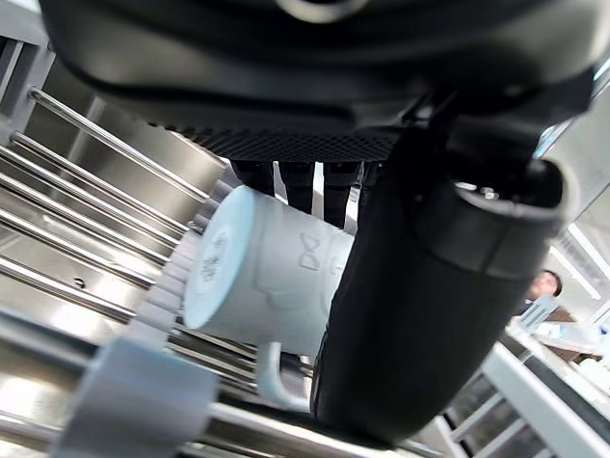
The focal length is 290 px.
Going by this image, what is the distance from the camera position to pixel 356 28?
4.1cm

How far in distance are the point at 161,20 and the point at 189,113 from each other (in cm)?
1.8

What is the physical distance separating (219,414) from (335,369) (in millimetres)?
33

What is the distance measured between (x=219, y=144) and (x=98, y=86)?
32 millimetres

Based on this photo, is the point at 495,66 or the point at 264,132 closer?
the point at 495,66

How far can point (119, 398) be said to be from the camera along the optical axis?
59mm

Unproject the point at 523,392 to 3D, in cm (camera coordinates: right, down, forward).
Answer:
(13.8, 10.3, 16.9)

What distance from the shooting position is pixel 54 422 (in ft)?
0.28

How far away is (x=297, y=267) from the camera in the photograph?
0.10 metres

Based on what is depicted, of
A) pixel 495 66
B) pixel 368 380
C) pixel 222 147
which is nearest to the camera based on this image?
pixel 495 66

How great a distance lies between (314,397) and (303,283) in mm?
36

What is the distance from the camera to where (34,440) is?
0.09 meters

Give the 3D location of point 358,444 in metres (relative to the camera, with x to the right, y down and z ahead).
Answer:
(0.014, 0.056, 0.071)

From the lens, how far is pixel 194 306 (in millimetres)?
111

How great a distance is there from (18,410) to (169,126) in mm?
101

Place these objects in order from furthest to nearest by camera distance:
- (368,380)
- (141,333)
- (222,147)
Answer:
(141,333) > (222,147) > (368,380)

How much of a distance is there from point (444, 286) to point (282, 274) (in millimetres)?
58

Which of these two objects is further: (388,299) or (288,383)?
(288,383)

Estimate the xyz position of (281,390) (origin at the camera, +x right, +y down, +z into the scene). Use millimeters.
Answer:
(-8, 55, 95)

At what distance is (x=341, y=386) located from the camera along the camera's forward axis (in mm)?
68

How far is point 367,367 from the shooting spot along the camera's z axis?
6.1 cm

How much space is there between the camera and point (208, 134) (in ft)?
0.25

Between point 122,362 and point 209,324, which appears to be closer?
point 122,362
